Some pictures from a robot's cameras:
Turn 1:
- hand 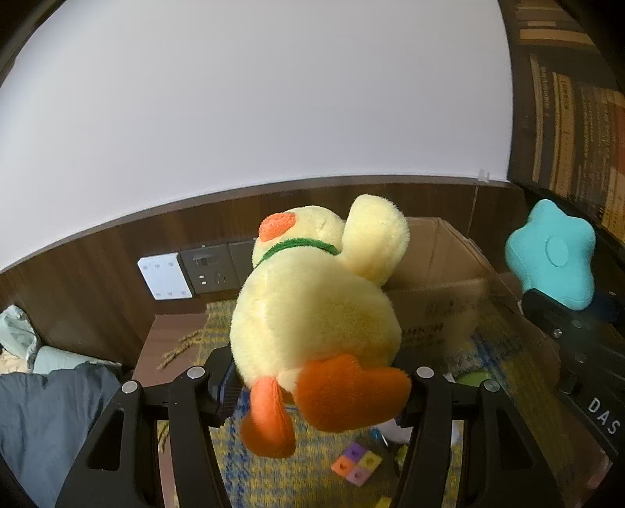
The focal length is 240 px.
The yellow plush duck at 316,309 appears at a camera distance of 7.4cm.
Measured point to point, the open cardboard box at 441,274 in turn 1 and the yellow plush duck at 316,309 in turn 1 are 33.2cm apart.
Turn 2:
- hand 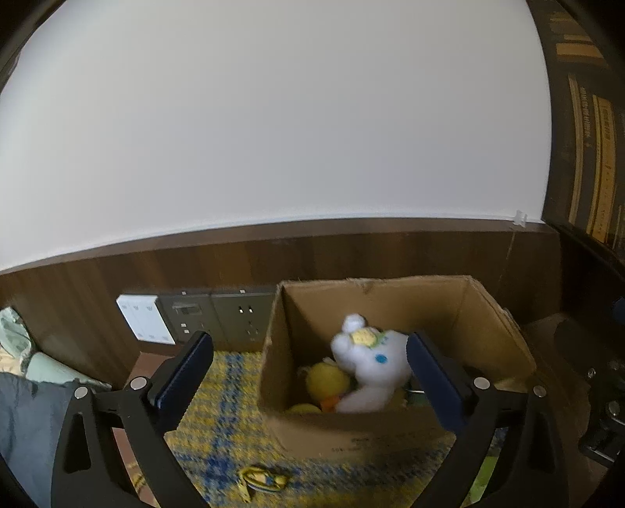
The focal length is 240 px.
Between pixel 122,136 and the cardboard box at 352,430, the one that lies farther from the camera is pixel 122,136.
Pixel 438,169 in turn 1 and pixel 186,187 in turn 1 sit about 41.8cm from each other.
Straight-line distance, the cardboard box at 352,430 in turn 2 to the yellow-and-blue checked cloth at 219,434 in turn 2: 19.6cm.
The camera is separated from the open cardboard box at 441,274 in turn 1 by 33.5cm.
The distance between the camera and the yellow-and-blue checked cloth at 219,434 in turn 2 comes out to 23.4cm.
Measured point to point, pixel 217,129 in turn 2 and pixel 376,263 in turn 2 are 23.8cm apart.
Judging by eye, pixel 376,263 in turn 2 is 26.4cm from the camera.
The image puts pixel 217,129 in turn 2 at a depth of 22.6cm.
